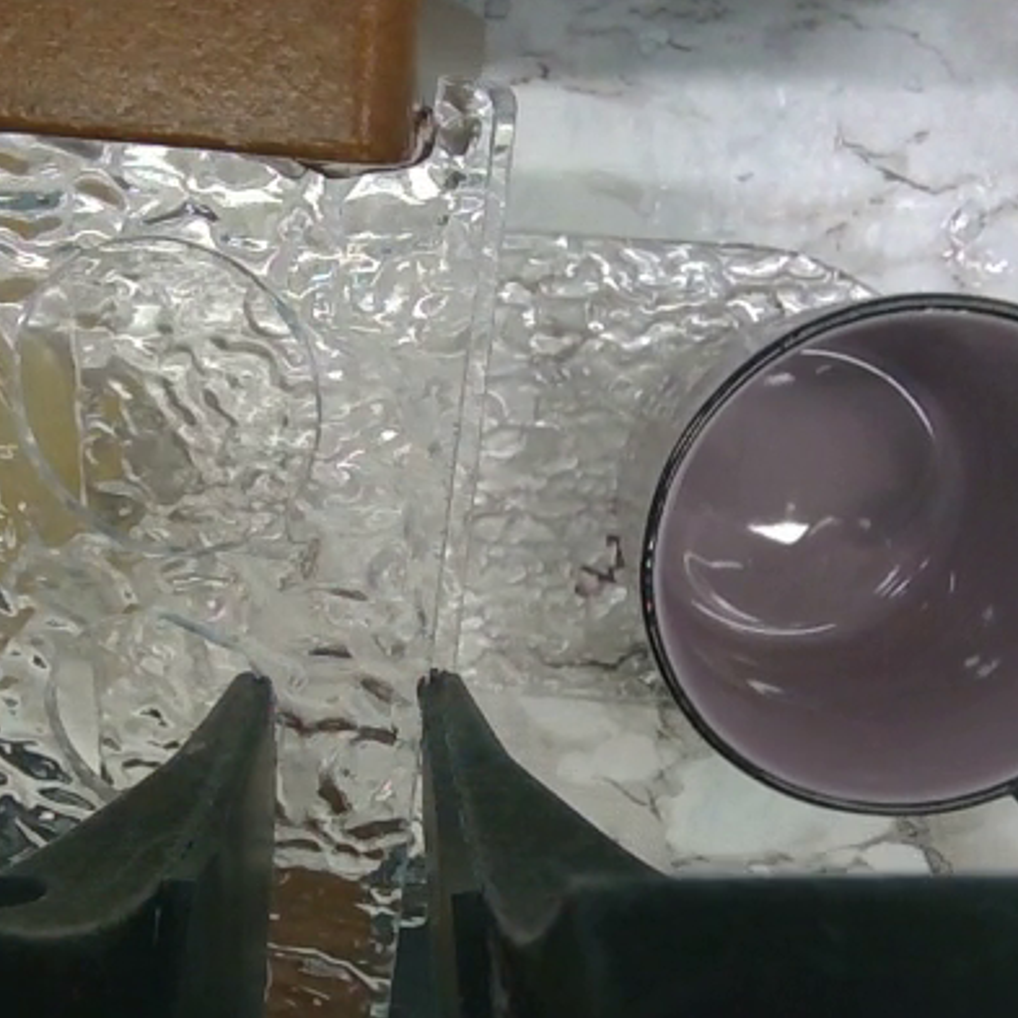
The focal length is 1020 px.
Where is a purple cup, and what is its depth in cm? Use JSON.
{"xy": [913, 503], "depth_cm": 24.3}
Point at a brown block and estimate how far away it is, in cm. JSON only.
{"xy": [268, 50], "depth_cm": 10.6}
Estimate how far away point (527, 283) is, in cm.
25.1
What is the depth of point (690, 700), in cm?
18.0
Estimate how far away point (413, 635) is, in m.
0.142
